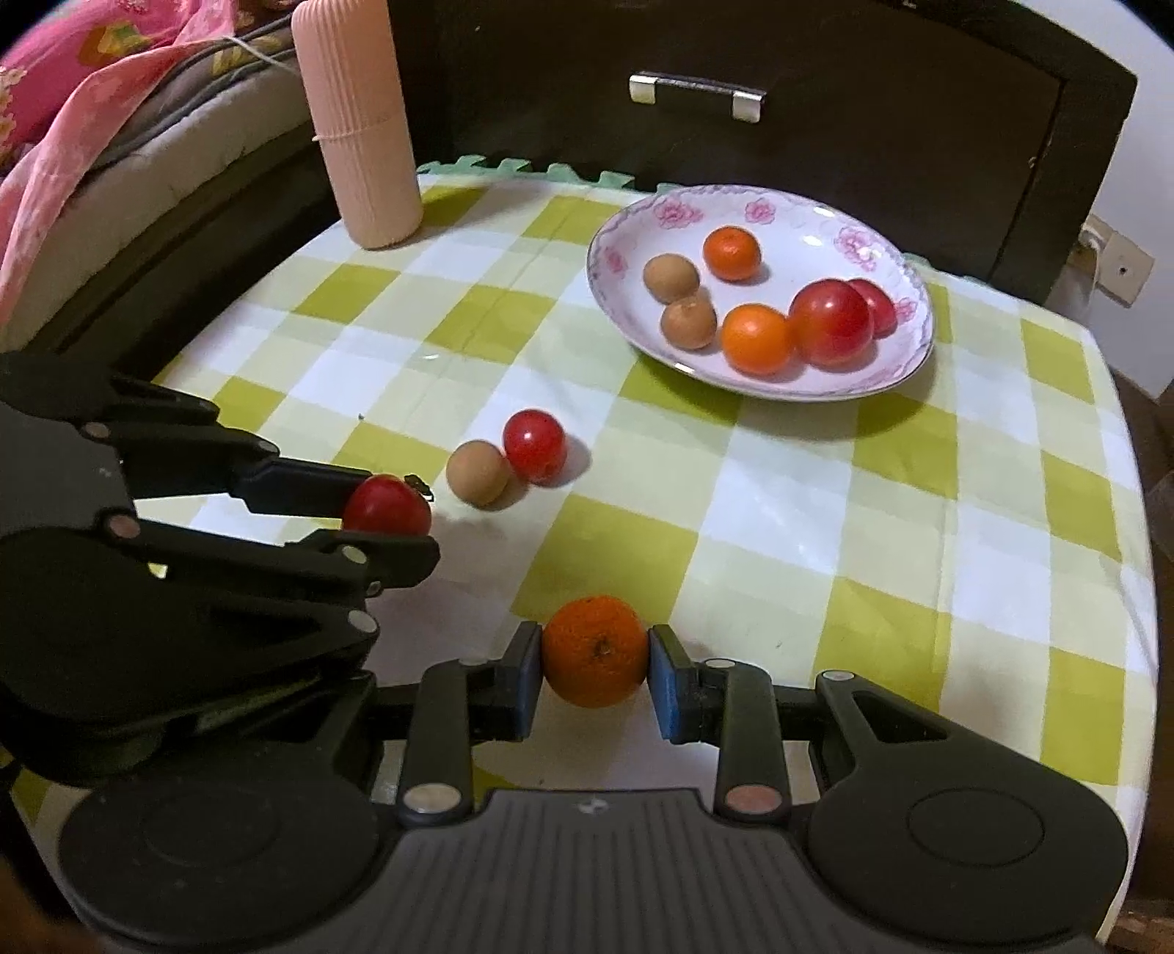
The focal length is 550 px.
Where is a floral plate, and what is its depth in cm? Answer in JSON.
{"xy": [910, 359], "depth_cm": 21.3}
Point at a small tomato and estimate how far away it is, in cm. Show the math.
Location: (535, 445)
Edge pixels: (535, 409), (535, 485)
Size in the image = 485 − 409 = 76 px
Real size ≈ 3.1 cm
Distance from the camera = focal length × real size / size in the image = 550 × 3.1 / 76 = 22.4 cm
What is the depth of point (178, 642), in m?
0.070
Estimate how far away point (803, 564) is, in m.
0.202
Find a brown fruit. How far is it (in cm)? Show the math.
Location: (479, 471)
Edge pixels: (449, 458), (505, 486)
Size in the image = √((505 − 449)² + (486 − 458)²) = 63 px
Real size ≈ 2.6 cm
Distance from the camera = focal length × real size / size in the image = 550 × 2.6 / 63 = 22.7 cm
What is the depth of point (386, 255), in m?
0.324
